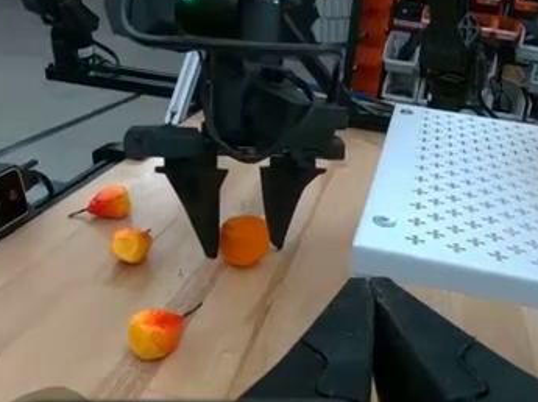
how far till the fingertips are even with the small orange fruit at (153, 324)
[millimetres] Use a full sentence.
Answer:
In the pointing direction, the distance still to close between the jaws and the small orange fruit at (153, 324) is 165 mm.
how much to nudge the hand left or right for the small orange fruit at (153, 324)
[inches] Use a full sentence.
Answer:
Lining my fingers up with the small orange fruit at (153, 324) takes a sideways move of 4.3 in to the left.
